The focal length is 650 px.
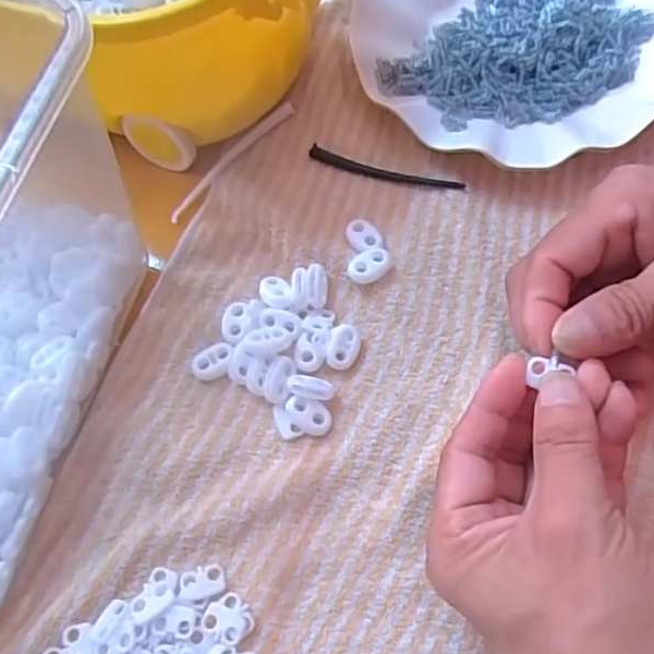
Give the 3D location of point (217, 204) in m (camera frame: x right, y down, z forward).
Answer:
(-0.059, -0.066, 0.354)

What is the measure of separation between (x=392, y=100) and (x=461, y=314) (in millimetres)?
122

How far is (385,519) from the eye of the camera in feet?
0.911

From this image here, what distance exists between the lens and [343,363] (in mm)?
305

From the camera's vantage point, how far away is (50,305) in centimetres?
31.6

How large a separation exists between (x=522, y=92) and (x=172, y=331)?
0.228 metres

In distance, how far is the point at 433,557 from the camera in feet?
0.752

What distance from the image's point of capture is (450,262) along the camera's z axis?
32.9 centimetres

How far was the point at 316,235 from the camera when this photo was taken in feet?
1.096

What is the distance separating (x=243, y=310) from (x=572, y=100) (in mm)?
210

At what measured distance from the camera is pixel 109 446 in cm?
29.6

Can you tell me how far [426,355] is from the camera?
0.309 metres

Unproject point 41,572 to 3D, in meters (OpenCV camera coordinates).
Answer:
(-0.124, 0.107, 0.283)

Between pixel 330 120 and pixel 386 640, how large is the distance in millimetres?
268

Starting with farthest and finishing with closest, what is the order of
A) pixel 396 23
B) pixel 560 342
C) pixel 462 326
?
pixel 396 23 → pixel 462 326 → pixel 560 342

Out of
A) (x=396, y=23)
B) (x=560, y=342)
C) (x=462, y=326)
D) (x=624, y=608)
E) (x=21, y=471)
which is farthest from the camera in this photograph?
(x=396, y=23)

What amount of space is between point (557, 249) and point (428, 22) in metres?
0.208

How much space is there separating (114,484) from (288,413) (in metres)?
0.085

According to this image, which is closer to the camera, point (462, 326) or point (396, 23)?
point (462, 326)

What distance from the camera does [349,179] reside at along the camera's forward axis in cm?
35.6

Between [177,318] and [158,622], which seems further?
[177,318]

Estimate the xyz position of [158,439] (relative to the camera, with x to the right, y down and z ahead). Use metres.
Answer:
(-0.077, 0.052, 0.300)

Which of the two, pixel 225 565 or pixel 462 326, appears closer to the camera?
pixel 225 565
